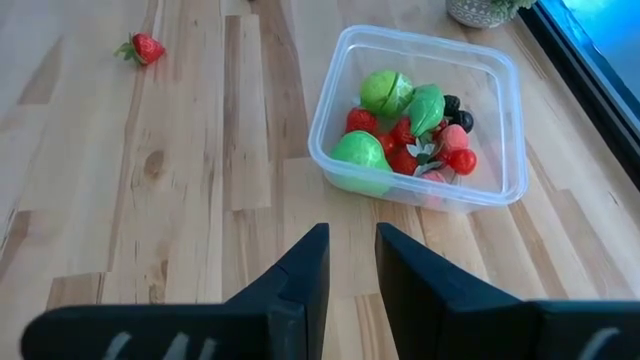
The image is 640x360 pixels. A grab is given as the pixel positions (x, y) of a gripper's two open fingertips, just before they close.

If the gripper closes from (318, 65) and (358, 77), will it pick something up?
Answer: Yes

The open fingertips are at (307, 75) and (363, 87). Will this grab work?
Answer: Yes

